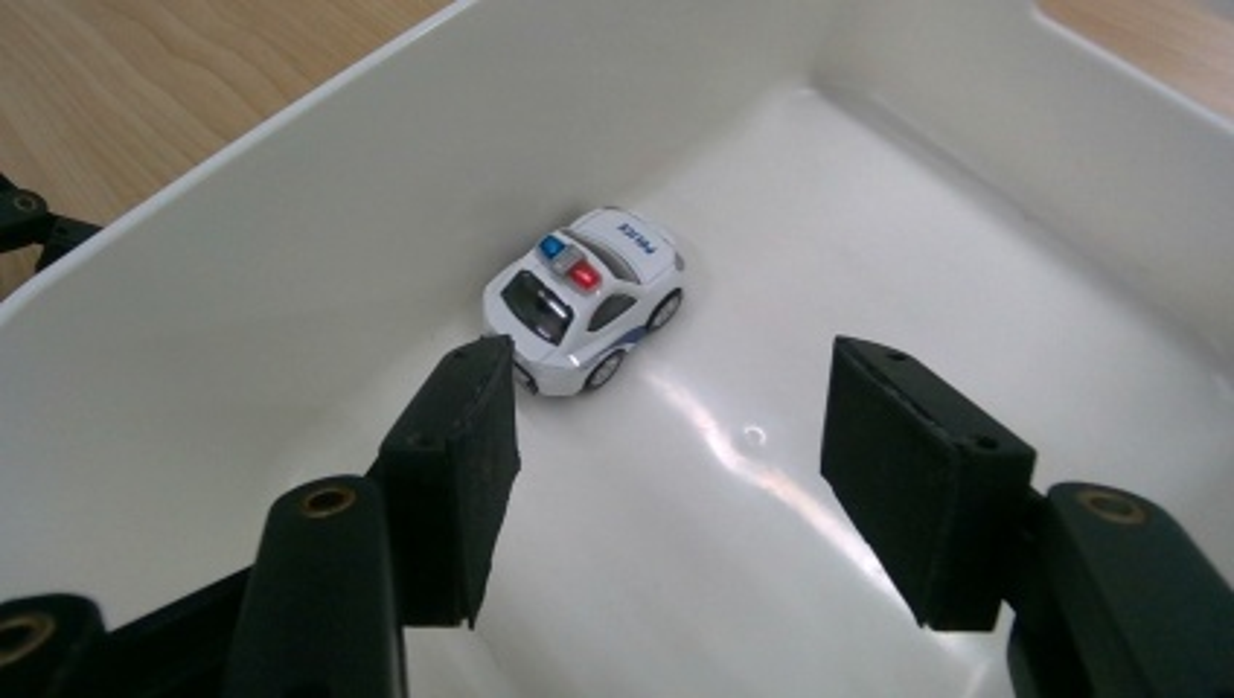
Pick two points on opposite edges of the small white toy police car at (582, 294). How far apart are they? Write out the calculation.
Actual size ≈ 4.2 cm
Edge pixels: (538, 240), (628, 350)
Apparent size = sqrt((628 - 538)^2 + (350 - 240)^2) = 142 px
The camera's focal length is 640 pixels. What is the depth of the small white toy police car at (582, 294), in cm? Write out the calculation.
Depth = focal length * actual size / apparent size = 640 * 4.2 / 142 = 18.9 cm
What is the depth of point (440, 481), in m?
0.071
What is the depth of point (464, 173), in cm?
16.9
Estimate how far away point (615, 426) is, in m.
0.195
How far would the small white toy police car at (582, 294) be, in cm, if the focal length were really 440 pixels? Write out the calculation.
Depth = focal length * actual size / apparent size = 440 * 4.2 / 142 = 13.0 cm
